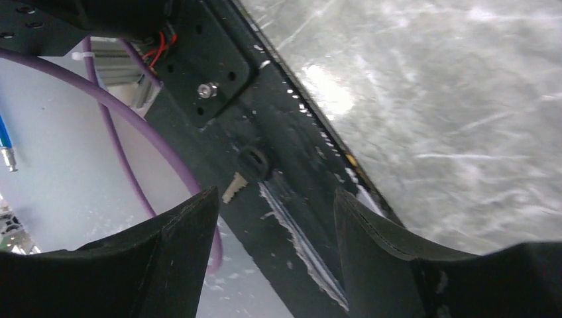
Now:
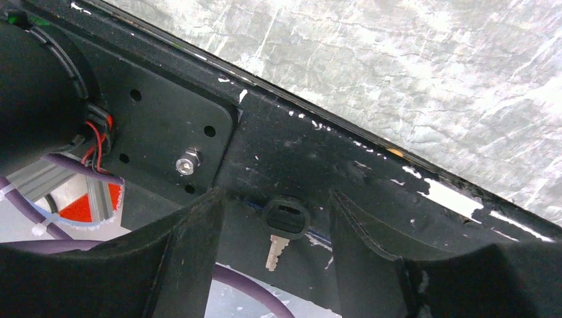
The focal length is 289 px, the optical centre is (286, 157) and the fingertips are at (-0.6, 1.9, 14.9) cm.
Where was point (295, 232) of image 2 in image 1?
[252, 177]
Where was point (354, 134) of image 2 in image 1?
[325, 127]
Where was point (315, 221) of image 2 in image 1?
[271, 180]
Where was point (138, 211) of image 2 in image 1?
[160, 111]
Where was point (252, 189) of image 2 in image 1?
[241, 133]
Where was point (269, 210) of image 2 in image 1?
[243, 151]
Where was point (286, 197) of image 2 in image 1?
[259, 148]
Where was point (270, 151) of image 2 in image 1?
[264, 112]
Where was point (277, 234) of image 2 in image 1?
[240, 173]
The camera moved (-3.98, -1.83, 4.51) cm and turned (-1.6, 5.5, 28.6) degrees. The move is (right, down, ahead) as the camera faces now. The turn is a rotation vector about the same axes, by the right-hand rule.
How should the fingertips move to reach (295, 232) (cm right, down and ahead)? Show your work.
In image 1: (252, 177)
Lens distortion: small
Corrected for the turn = (252, 177) rotated by (1.6, -5.5, -28.6) degrees = (237, 190)
Disparity in x = 237 - 295 = -58 px
Pixels from centre = 237 - 286 = -49 px
Depth = (focal length * move right - pixels from centre * move ahead) / disparity = (289 * (-3.98) - (-49) * 4.51) / (-58) = (-1150.22 - (-220.99)) / (-58) = -929.23 / (-58) = 16.0 cm
Right of the camera = (x - centre x) * depth / focal length = (295 - 286) * 16.0 / 289 = 0.5 cm
Down from the camera = (y - centre y) * depth / focal length = (232 - 157) * 16.0 / 289 = 4.2 cm
Offset = (right, down, depth) - fingertips = (0.5, 4.2, 16.0) - (-0.6, 1.9, 14.9) = (1.1, 2.3, 1.1) cm
Between the fingers? no
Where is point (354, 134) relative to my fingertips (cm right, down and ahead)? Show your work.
In image 1: (325, 127)
Lens distortion: small
Corrected for the turn = (325, 127) rotated by (1.6, -5.5, -28.6) degrees = (277, 111)
Disparity in x = 277 - 354 = -77 px
Pixels from centre = 277 - 286 = -9 px
Depth = (focal length * move right - pixels from centre * move ahead) / disparity = (289 * (-3.98) - (-9) * 4.51) / (-77) = (-1150.22 - (-40.59)) / (-77) = -1109.63 / (-77) = 14.4 cm
Right of the camera = (x - centre x) * depth / focal length = (354 - 286) * 14.4 / 289 = 3.4 cm
Down from the camera = (y - centre y) * depth / focal length = (134 - 157) * 14.4 / 289 = -1.1 cm
Offset = (right, down, depth) - fingertips = (3.4, -1.1, 14.4) - (-0.6, 1.9, 14.9) = (4.0, -3.0, -0.5) cm
Between the fingers? no
